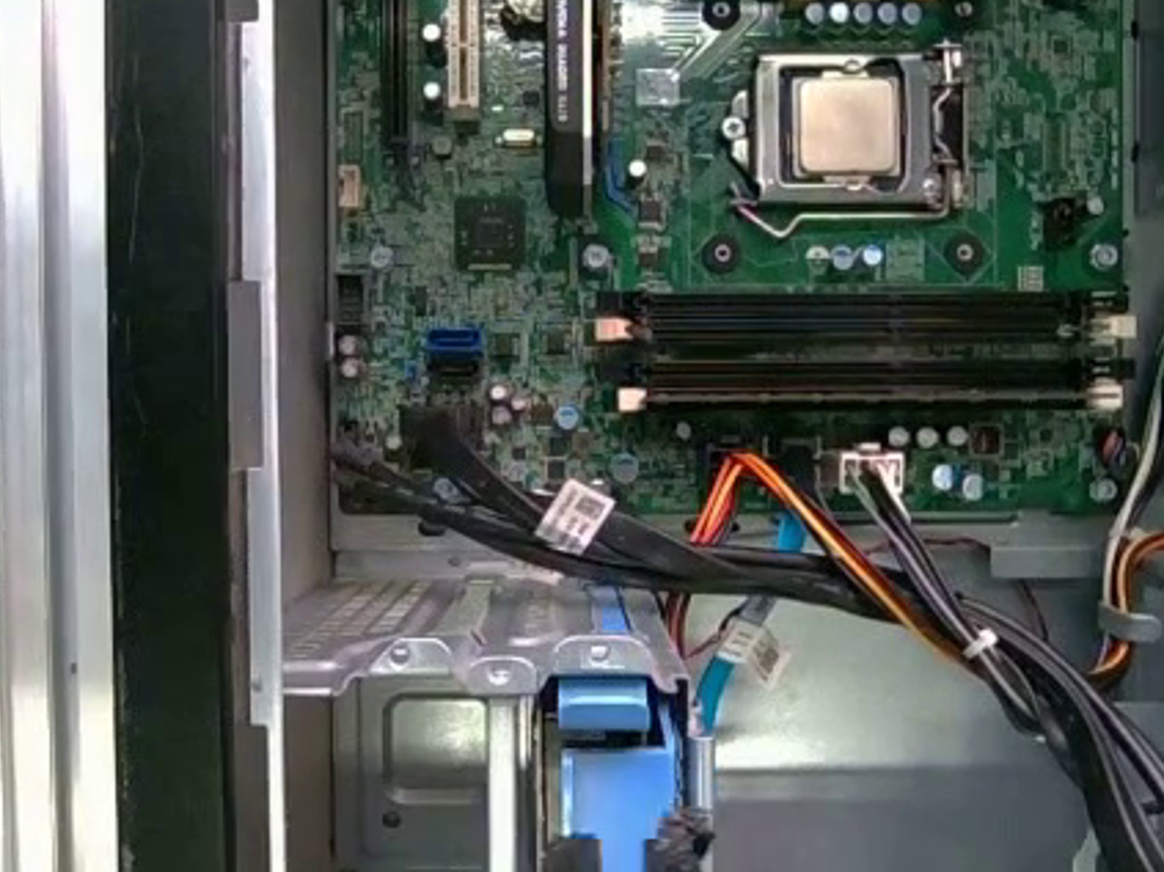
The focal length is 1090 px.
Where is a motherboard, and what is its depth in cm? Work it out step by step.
Location: (733, 100)
Edge pixels: (337, 149), (1126, 149)
Span in the image = 1126 - 337 = 789 px
Physical span: about 24.5 cm
Depth = focal length * physical span / span in the image = 1090 * 24.5 / 789 = 33.8 cm
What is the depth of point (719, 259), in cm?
33.6
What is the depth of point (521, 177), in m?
0.34
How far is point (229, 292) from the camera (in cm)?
18.4
